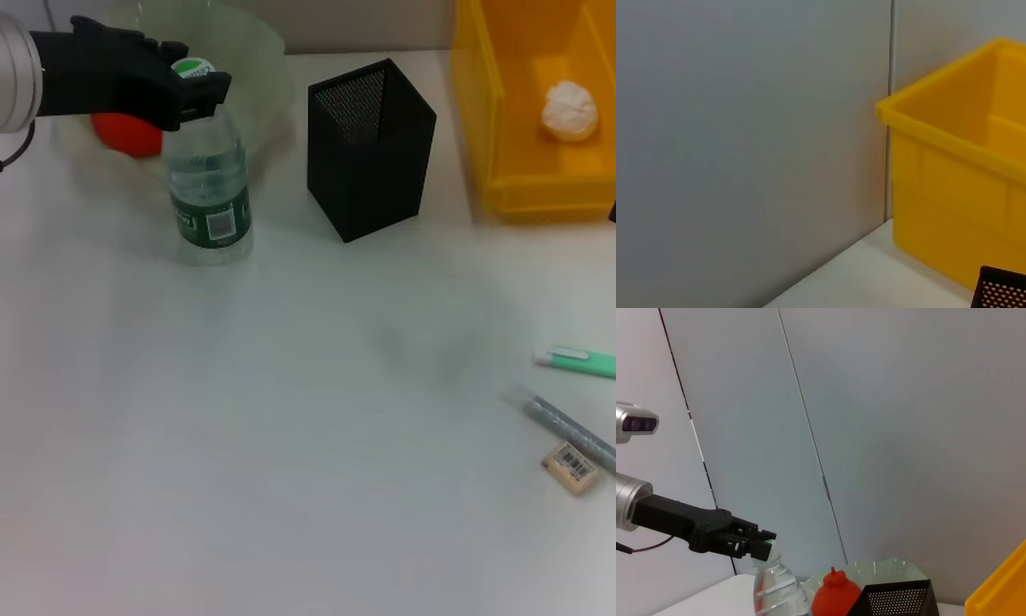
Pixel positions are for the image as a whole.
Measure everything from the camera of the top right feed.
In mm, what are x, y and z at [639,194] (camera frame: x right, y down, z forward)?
(-94, 21, 376)

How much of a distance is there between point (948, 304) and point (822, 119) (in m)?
0.147

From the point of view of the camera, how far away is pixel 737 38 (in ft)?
1.249

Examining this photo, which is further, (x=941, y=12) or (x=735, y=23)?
(x=941, y=12)

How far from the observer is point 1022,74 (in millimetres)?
529

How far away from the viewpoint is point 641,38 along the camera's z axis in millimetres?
339

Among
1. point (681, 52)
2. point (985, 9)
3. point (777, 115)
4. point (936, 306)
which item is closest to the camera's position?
point (681, 52)

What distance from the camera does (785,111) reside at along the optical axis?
42.9 centimetres

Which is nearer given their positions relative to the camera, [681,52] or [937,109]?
[681,52]

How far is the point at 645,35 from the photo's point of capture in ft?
1.114

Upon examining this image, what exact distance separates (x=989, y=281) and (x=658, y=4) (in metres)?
0.203

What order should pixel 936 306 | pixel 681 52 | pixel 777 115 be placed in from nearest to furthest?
pixel 681 52
pixel 777 115
pixel 936 306

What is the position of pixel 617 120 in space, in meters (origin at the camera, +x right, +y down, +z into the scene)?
(-0.097, -0.016, 0.348)

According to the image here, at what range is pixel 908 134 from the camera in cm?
45.0

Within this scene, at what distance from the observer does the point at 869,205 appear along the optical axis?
534 mm

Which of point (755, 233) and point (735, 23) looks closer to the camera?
point (735, 23)

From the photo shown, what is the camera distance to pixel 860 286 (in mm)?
494

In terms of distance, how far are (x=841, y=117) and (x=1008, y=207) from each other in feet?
0.387

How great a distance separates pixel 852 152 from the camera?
1.618 feet

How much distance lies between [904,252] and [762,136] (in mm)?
158

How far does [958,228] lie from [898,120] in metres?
0.080

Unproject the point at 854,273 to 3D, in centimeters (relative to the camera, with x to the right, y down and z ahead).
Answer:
(2.3, 8.2, 50.5)

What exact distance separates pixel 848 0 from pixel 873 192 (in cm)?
15.7
